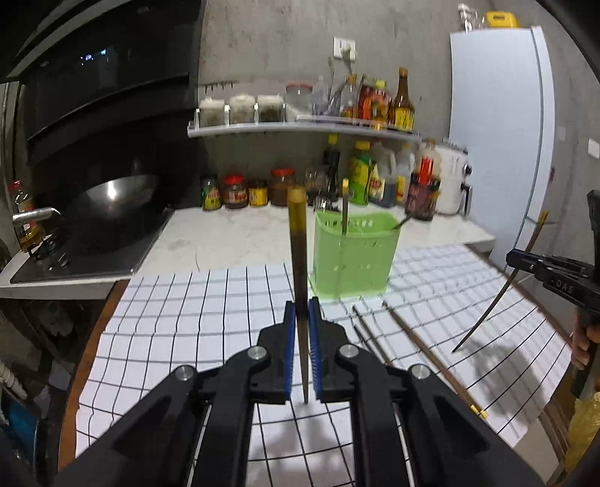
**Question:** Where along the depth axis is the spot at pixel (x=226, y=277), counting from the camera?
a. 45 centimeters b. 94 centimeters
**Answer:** a

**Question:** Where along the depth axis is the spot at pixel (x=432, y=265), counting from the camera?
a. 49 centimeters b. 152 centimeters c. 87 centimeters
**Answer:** a

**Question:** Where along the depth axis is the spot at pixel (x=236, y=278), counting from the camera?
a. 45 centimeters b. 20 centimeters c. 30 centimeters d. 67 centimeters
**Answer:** a

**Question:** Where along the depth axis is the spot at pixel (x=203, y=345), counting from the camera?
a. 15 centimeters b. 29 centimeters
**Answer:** b

